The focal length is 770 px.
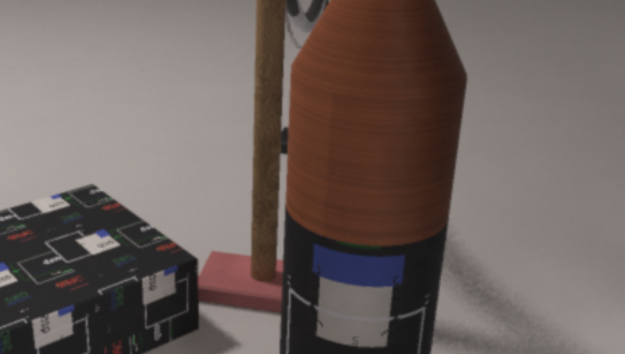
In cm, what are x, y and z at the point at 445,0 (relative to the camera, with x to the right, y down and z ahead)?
(27.8, -37.4, 168.1)

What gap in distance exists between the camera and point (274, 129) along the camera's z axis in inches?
22.14

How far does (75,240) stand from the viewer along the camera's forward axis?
562mm

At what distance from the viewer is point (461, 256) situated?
0.701m

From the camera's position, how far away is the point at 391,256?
397mm

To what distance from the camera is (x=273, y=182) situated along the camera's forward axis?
0.580m

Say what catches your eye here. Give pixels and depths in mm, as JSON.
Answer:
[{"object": "bottle", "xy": [367, 207], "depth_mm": 385}, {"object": "box", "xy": [22, 304], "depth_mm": 484}]

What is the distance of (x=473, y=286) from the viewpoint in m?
0.658

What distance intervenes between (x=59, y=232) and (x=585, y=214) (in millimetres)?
502

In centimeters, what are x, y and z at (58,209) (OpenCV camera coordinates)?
(-20.4, 2.6, 60.4)

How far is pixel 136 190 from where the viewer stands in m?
0.782

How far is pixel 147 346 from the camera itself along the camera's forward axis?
545 mm
